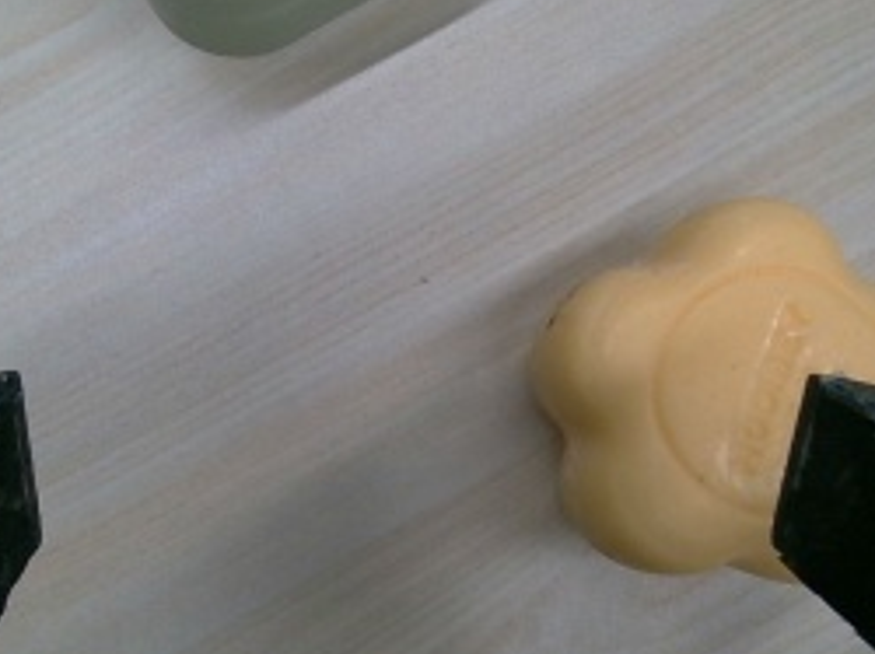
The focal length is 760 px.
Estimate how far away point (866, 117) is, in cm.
15.7
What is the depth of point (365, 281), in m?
0.152
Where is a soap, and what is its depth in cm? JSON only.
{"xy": [680, 351], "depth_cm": 11.7}
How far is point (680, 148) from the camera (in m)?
0.155
